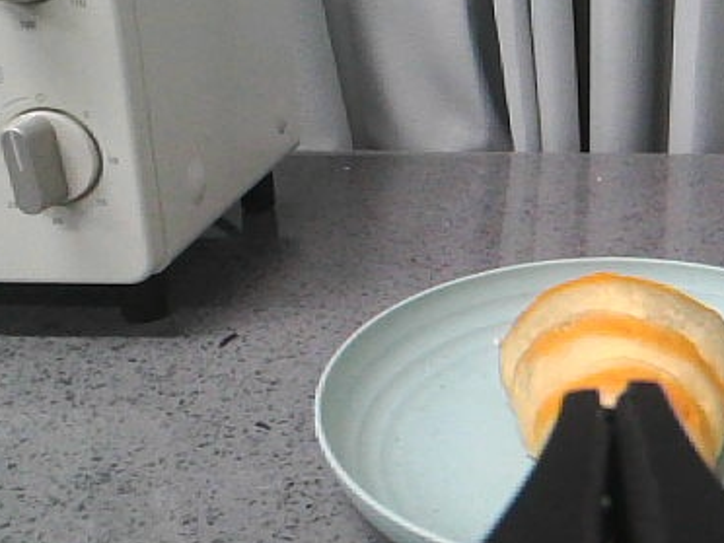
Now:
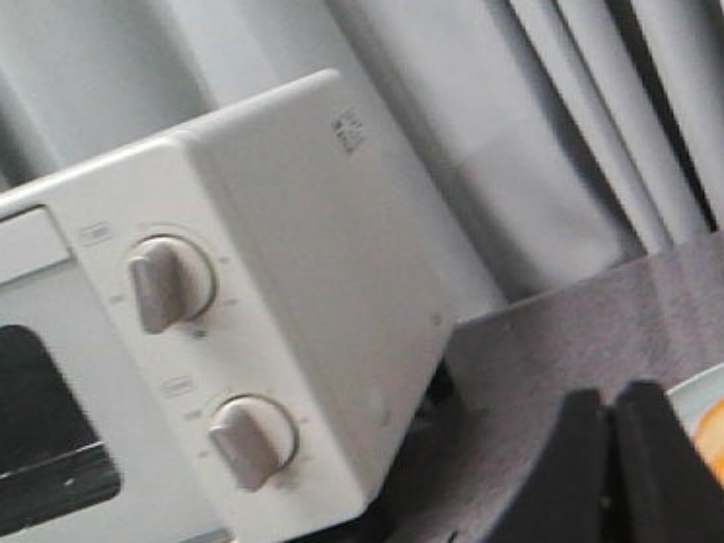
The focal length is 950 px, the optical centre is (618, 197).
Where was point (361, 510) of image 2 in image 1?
[139, 278]
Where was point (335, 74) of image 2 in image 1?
out of view
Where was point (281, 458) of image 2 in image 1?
[72, 191]
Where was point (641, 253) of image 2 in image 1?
[506, 148]
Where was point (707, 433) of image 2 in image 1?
[545, 305]
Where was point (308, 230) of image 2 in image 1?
out of view
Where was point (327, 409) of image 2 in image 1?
[144, 159]
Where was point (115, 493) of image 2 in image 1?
out of view
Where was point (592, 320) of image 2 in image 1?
[440, 189]
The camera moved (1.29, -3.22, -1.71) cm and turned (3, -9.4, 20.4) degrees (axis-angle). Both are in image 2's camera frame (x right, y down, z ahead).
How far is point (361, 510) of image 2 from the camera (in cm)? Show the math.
Same point in image 1: (139, 278)
Lens distortion: small
Without the rotation = (139, 278) rotated by (-3, 9.4, -20.4) degrees = (377, 448)
Shift in y = 448 - 510 = -62 px
Pixels from centre = 448 - 197 = 251 px
Depth = (focal length × move down - pixels from centre × move ahead) / shift = (950 × (-3.22) - 251 × (-1.71)) / (-62) = (-3059 - (-429.21)) / (-62) = -2629.79 / (-62) = 42.4 cm
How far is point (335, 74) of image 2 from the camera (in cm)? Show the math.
Same point in image 1: out of view, so can't triangulate
Depth by eye ≈ 55.5 cm
